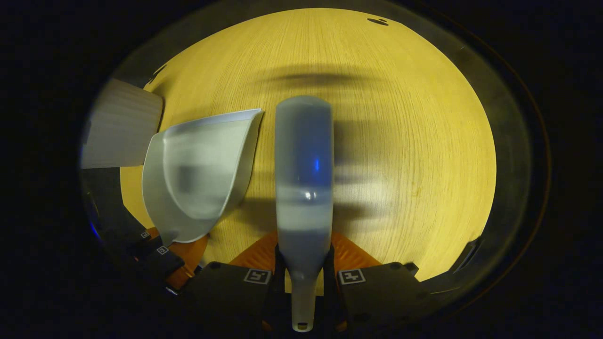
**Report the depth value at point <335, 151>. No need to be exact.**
138 mm

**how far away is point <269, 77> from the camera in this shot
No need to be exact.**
147 mm

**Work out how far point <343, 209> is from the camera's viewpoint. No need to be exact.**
137 mm

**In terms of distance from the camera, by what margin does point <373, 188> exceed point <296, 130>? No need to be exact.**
50 mm

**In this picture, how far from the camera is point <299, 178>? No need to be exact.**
84 mm

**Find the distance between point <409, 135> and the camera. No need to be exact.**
125 mm

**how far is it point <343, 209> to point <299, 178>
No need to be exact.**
76 mm

